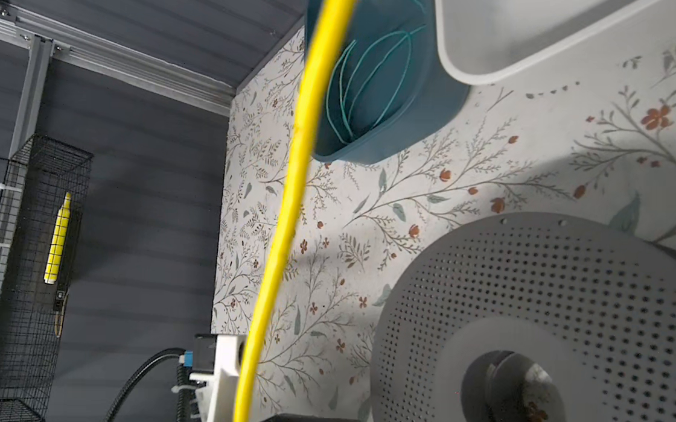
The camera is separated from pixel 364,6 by 0.521 meters.
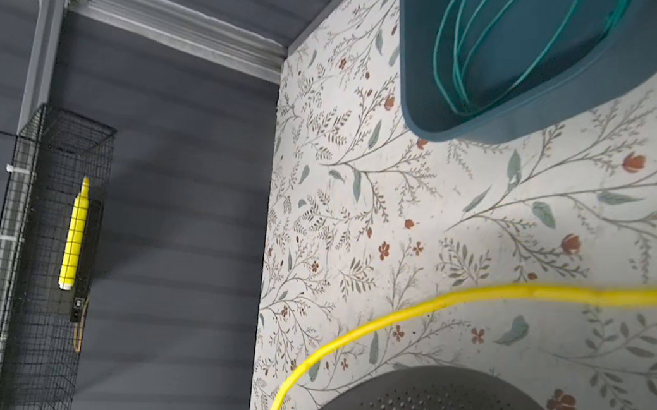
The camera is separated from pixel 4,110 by 0.546 meters.
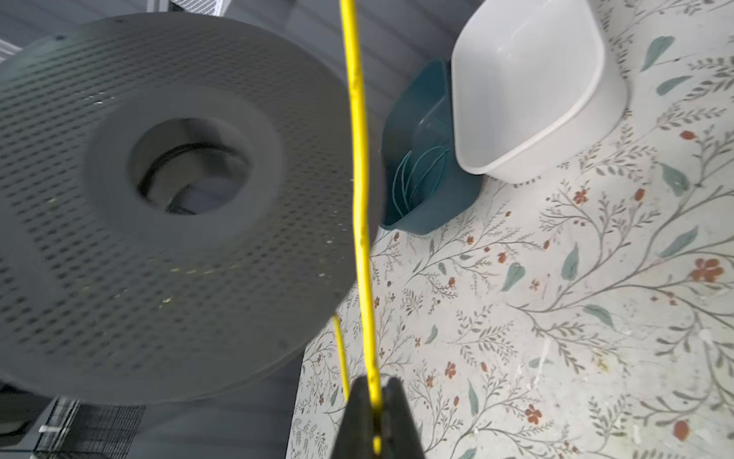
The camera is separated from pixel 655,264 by 0.240 meters.
